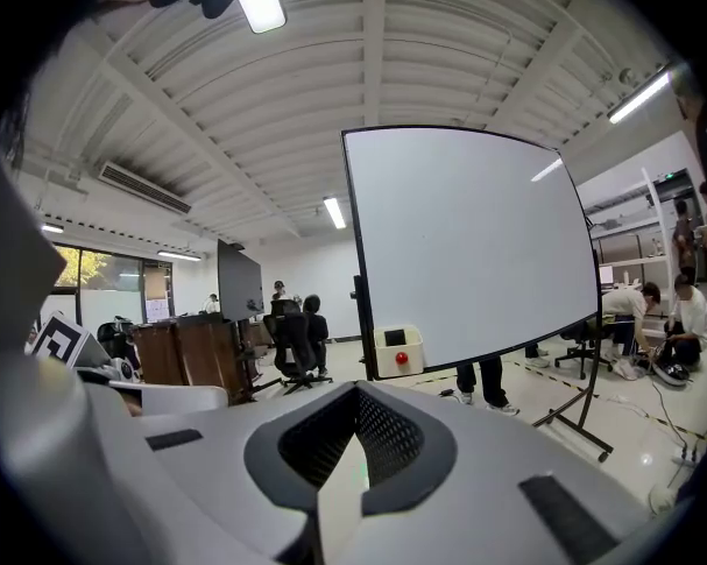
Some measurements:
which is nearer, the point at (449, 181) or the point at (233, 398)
point at (449, 181)
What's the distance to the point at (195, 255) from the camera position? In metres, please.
3.47
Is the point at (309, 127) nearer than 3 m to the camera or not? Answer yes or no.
yes
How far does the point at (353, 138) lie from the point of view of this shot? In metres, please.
0.56
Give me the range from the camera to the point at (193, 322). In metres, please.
1.25
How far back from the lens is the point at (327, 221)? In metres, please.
3.89
